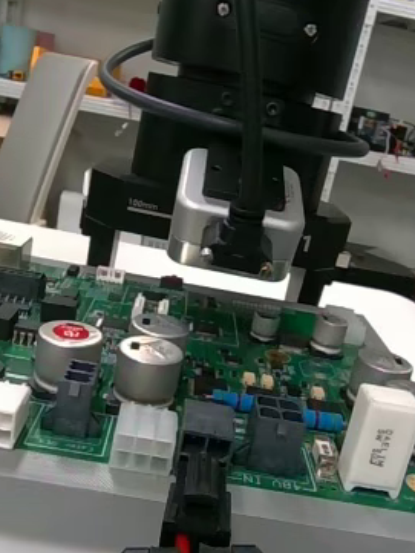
**Question:** Given 0.2 m, is the spot at pixel (238, 486) nearer the camera than that? Yes or no?
**Answer:** Yes

**Question:** Check whether the distance from the camera to the spot at pixel (95, 106) exceeds 1 m. Yes or no?
**Answer:** Yes

**Question:** what's the real distance the spot at pixel (339, 435) to the spot at pixel (210, 509)
**Answer:** 0.062 m

**Question:** i need the depth for the spot at pixel (135, 69)
**Answer:** 2.829 m

